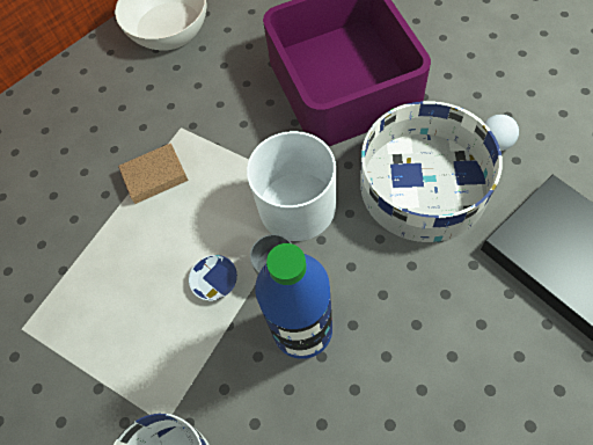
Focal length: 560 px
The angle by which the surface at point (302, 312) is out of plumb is 27°.
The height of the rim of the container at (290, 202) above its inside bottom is 81 mm.
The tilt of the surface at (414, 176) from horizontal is 0°.
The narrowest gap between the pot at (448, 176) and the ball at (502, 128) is 10 mm.
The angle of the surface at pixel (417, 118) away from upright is 0°.
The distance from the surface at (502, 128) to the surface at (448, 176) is 80 mm.
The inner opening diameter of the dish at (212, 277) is 52 mm.
